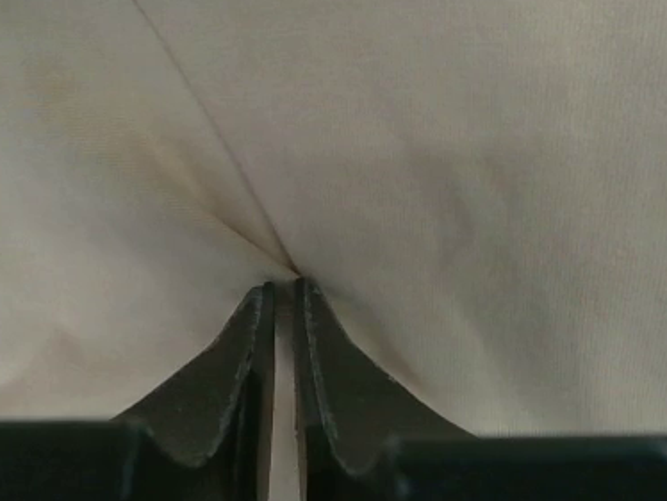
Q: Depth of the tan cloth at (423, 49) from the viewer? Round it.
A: Approximately 0.12 m
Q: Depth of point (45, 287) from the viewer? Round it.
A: Approximately 0.16 m
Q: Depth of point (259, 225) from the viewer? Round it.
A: Approximately 0.14 m
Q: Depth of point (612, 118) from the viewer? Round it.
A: Approximately 0.12 m
